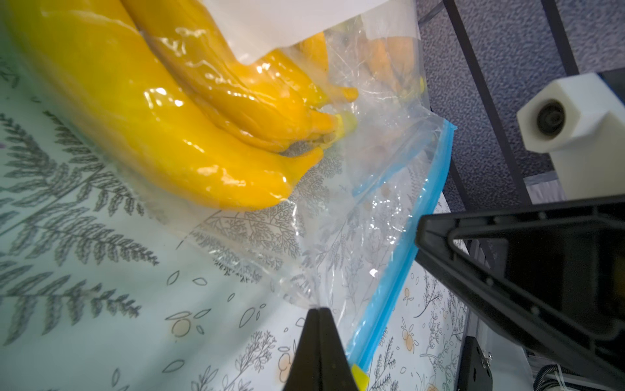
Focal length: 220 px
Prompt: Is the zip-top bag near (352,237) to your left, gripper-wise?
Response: no

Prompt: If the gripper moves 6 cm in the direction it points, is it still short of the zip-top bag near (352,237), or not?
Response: yes

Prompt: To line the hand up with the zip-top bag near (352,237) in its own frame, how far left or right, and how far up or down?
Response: right: 3.2 cm, then down: 3.3 cm

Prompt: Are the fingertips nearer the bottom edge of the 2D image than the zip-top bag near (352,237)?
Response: yes

